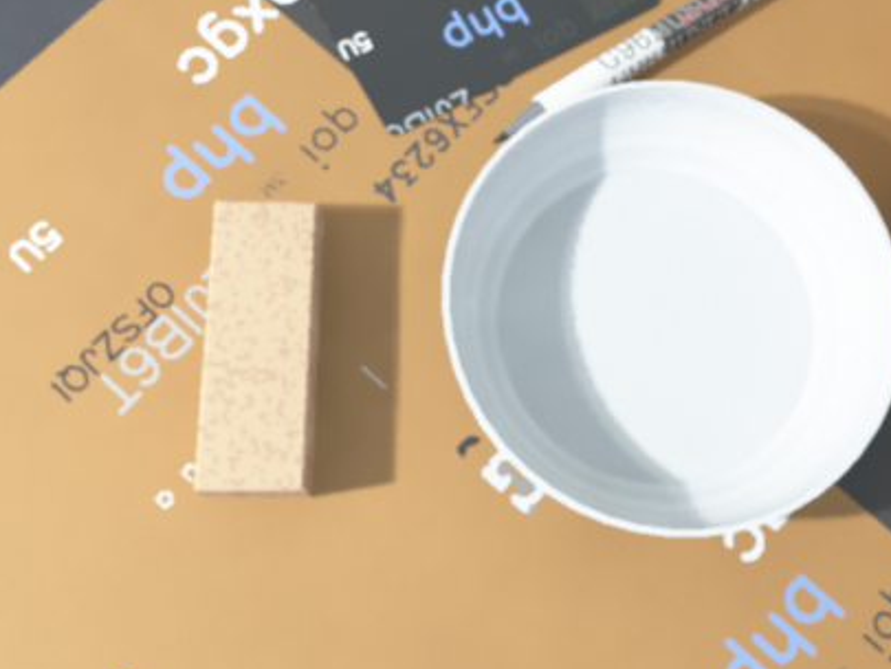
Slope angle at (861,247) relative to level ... 70°
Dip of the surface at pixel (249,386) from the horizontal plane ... 0°
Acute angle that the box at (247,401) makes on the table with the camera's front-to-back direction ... 3°
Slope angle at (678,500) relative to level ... 51°
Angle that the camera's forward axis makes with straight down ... 13°
